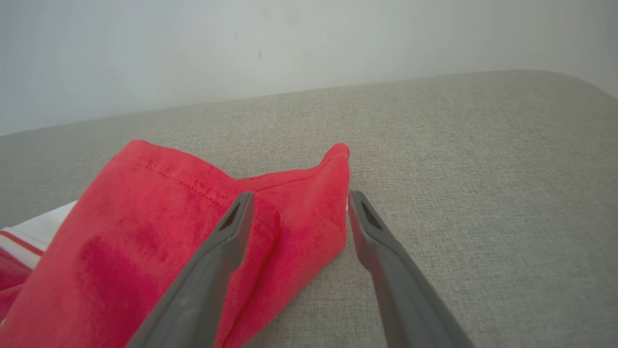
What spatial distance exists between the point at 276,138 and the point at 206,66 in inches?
11.50

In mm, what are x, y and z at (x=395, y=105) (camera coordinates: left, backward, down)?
(-87, -239, -68)

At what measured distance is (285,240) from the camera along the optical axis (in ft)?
0.455

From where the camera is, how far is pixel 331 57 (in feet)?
1.306

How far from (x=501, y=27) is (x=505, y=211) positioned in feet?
1.213

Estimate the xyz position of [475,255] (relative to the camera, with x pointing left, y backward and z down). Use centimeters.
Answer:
(-9.6, -13.4, 4.7)

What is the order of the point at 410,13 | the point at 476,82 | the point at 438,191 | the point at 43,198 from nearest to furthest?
the point at 438,191, the point at 43,198, the point at 476,82, the point at 410,13

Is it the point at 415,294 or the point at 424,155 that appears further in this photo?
the point at 424,155

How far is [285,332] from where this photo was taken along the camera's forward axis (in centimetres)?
11.7

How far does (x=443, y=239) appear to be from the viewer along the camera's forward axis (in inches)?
5.56

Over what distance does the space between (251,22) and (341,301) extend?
1.298ft

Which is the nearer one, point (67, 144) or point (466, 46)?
point (67, 144)

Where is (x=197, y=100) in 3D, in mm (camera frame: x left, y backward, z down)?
(217, -461, -140)

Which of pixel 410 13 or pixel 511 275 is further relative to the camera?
pixel 410 13

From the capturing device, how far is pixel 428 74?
0.418 meters

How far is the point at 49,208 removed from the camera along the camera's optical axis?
0.178 meters

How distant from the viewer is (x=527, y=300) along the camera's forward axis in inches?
4.63

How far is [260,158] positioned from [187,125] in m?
0.101

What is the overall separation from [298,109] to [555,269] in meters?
0.225

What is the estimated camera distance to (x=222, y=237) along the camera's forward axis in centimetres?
7.9

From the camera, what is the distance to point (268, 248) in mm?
133

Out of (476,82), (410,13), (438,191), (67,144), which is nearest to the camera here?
(438,191)

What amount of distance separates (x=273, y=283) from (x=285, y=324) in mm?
21
